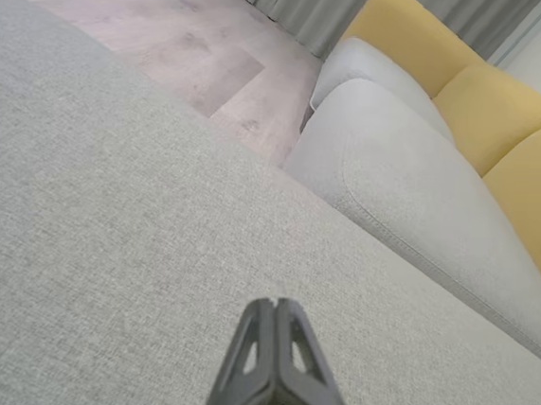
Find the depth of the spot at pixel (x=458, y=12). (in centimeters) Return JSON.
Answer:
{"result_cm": 338.2}
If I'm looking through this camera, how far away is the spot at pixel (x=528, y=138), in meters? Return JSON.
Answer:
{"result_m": 1.573}
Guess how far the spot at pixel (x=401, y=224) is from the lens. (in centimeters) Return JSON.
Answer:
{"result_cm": 64.7}
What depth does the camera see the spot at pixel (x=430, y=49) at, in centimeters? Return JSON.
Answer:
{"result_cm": 267.4}
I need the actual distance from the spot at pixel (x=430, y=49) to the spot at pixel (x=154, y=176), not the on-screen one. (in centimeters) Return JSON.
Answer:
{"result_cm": 269.7}
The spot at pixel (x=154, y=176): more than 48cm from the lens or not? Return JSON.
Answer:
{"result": false}
